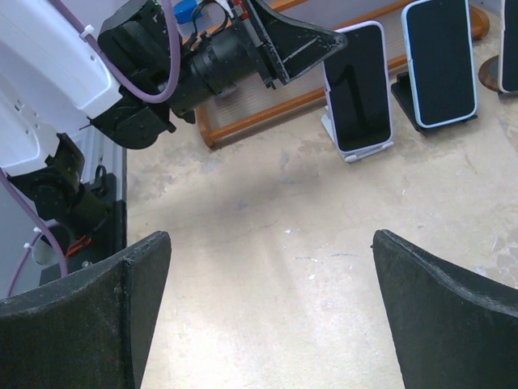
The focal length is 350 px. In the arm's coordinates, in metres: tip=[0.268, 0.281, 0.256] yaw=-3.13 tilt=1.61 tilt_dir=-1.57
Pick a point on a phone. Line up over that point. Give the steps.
Phone: pixel (436, 22)
Spot straight below the gripper: (344, 381)
Error right in the picture ≈ 0.172 m
Error up in the picture ≈ 0.341 m
Picture right, in the arm's axes = (cos(yaw), sin(yaw)) = (cos(-3.13), sin(-3.13)) = (-1.000, -0.012)
Picture up, in the arm's axes = (-sin(yaw), cos(yaw)) = (0.012, -1.000)
Move = error right × picture right + error up × picture up = 0.172 × (-1.000, -0.012) + 0.341 × (0.012, -1.000) = (-0.168, -0.343) m
Goal = tip + move = (0.268, 0.281) + (-0.168, -0.343) = (0.100, -0.062) m
Length of the move = √((-0.168)² + (-0.343)²) = 0.382 m
Lined up to begin with (within 0.02 m)? 0.382 ≥ 0.02, so no
